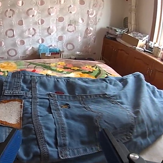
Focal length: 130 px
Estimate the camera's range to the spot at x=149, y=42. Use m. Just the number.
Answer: 1.759
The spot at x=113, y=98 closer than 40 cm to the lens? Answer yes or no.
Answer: yes
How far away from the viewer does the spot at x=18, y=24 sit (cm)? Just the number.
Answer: 162.1
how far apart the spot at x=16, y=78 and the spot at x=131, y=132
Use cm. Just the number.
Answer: 27.2
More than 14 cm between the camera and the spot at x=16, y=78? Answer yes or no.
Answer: yes
